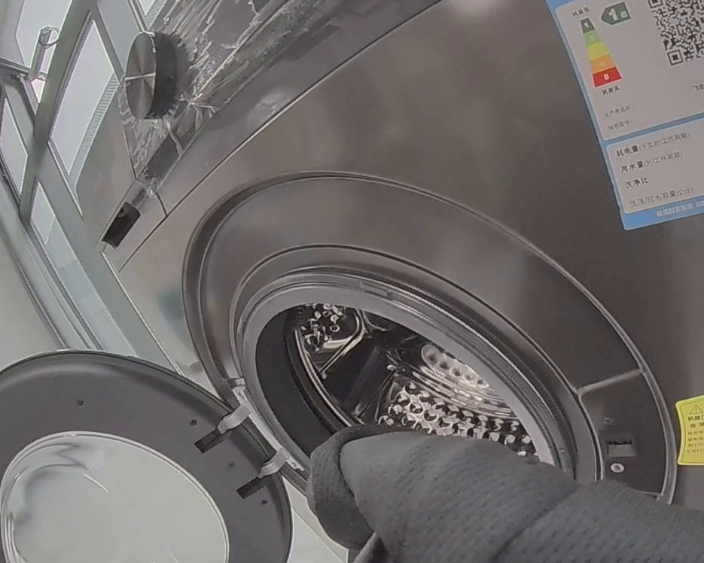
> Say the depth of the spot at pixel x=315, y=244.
25.3 cm
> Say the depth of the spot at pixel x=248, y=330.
34.4 cm
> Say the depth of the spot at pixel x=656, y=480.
17.4 cm
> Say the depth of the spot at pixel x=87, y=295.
319.5 cm
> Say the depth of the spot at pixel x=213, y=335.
40.1 cm
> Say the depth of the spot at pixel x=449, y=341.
22.0 cm
